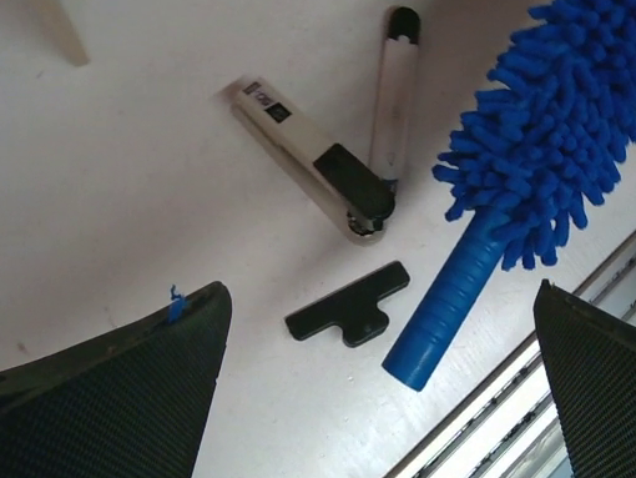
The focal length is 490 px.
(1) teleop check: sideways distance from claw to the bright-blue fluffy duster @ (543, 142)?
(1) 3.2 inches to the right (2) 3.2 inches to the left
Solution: 1
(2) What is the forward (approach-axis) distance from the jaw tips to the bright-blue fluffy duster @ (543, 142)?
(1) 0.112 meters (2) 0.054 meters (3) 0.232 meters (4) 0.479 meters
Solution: 1
